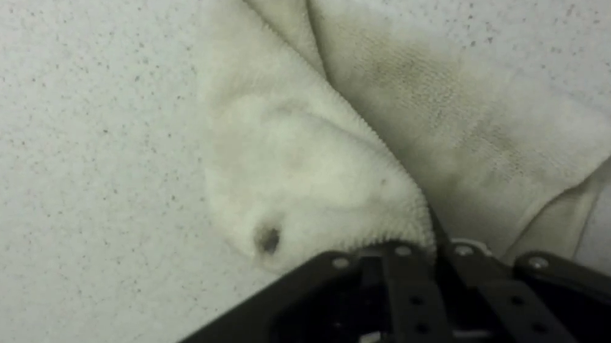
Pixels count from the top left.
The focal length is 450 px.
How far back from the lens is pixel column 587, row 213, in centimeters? 20.0 centimeters
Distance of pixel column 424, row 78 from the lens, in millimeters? 198 millimeters
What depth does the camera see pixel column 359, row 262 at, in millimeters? 122 millimeters
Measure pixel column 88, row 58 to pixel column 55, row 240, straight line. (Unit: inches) 4.6 inches
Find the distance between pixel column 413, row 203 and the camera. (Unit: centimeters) 15.6 centimeters
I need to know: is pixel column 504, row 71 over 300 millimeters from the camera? Nope
